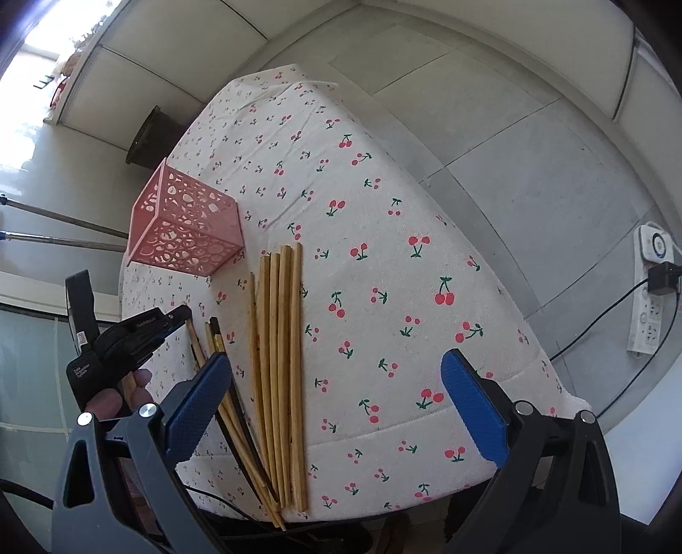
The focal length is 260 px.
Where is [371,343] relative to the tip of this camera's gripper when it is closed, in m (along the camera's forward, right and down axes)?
(0.043, 0.023, 0.005)

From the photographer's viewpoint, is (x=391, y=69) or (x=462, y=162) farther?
(x=391, y=69)

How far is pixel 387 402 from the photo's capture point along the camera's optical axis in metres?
0.16

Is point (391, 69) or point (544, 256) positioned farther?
point (391, 69)

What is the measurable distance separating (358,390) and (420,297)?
77mm

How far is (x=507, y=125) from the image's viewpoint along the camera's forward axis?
366 millimetres

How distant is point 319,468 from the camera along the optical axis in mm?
174

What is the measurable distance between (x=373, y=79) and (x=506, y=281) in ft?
1.95

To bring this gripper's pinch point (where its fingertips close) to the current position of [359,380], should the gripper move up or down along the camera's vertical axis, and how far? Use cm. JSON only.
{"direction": "down", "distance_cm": 3.2}

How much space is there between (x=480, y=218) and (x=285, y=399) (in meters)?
0.40

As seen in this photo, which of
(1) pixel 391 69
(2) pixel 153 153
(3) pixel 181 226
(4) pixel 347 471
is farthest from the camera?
(2) pixel 153 153

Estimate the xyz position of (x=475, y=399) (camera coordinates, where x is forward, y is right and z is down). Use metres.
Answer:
(0.077, 0.049, 0.042)

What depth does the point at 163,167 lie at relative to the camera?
185 mm

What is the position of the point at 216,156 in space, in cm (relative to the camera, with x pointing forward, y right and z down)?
(31.0, -16.7, -17.6)

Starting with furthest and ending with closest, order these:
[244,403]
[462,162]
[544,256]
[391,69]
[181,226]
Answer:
[391,69], [462,162], [544,256], [244,403], [181,226]

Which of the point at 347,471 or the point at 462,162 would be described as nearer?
the point at 347,471

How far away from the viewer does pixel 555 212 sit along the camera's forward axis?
12.38 inches

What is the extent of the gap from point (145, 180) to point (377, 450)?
4.273ft

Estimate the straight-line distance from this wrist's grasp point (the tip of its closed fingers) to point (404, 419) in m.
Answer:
0.07

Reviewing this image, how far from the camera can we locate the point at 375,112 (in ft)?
1.71

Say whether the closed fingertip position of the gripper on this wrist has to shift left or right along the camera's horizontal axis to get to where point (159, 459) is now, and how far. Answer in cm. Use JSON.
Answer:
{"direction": "left", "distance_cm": 4.5}

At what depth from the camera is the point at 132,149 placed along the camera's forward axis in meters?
0.76

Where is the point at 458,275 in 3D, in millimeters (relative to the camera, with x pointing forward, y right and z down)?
(150, 75, -4)

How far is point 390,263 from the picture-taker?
17.5cm

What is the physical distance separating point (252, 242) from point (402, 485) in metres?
0.25

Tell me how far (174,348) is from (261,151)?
0.28 m

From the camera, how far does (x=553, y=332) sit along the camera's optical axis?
0.30 meters
